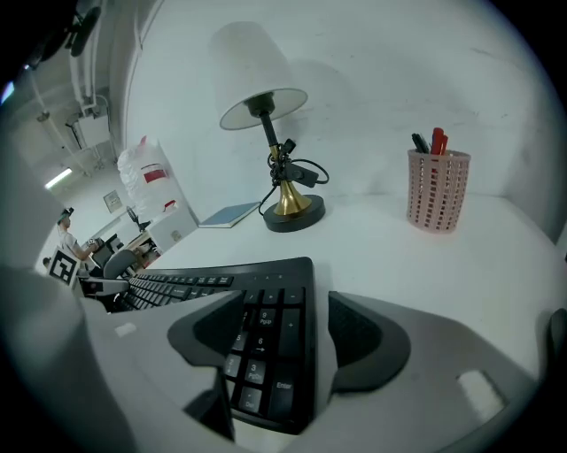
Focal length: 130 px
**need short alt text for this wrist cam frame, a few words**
Gripper over keyboard on white desk with lamp

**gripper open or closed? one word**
Open

**Which of the two, the spot at pixel <368, 233> or the spot at pixel <365, 217>, is further from the camera? Answer in a sentence.**
Of the spot at pixel <368, 233> and the spot at pixel <365, 217>, the camera is farther from the spot at pixel <365, 217>.

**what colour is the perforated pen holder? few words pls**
Dusty pink

**Give me the range from the camera to the keyboard located at <267, 341>. Answer in a sentence.**
From the viewpoint of this photo, the keyboard located at <267, 341> is 8.8 centimeters away.

**Estimate the distance from the camera to the spot at pixel <305, 104>. Answer in a sentence.**
The estimated depth of the spot at pixel <305, 104> from the camera is 23.1 centimeters.

